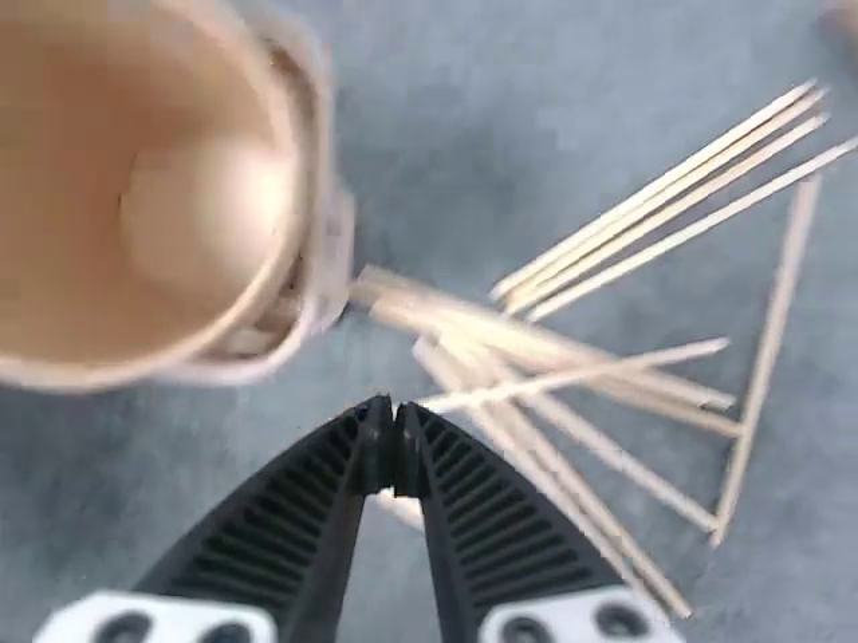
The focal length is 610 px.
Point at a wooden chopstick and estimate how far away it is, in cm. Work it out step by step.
Position in the image: (797, 235)
Opposite edges: (720, 543), (811, 179)
Size in the image = sqrt((811 - 720)**2 + (543 - 179)**2) = 375 px
Real size ~ 18.4 cm
Distance from the camera = focal length * real size / size in the image = 610 * 18.4 / 375 = 29.9 cm
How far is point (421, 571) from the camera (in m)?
0.294
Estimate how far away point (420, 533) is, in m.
0.292
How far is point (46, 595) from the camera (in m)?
0.278
